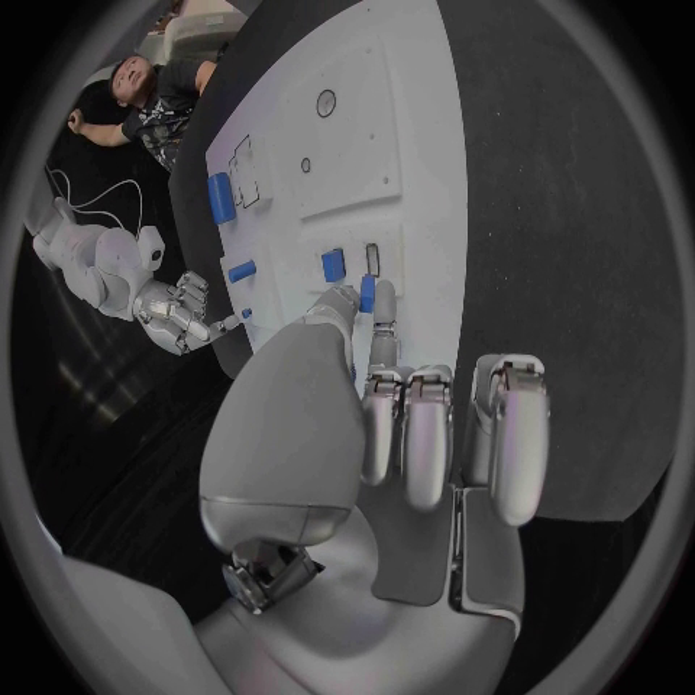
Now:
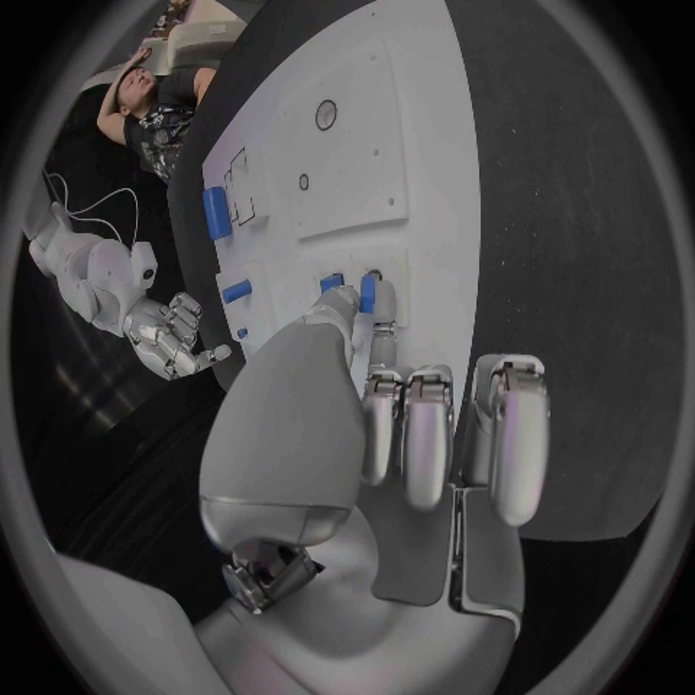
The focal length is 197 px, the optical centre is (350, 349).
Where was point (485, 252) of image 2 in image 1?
[473, 225]
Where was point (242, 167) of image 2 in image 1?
[246, 153]
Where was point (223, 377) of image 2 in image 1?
[226, 362]
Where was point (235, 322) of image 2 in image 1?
[239, 302]
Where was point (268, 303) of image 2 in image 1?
[272, 281]
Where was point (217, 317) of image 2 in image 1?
[222, 299]
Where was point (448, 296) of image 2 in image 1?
[439, 266]
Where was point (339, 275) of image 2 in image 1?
[339, 250]
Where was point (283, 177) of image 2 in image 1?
[285, 161]
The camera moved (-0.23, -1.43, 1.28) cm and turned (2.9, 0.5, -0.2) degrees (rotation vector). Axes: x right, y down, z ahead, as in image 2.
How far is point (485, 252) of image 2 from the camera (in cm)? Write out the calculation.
Match in image 1: (473, 225)
Lens distortion: too large to triangulate
Depth by eye: about 11.3 cm
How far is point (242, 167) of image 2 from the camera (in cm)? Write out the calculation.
Match in image 1: (246, 153)
Lens distortion: too large to triangulate
Depth by eye: about 17.0 cm
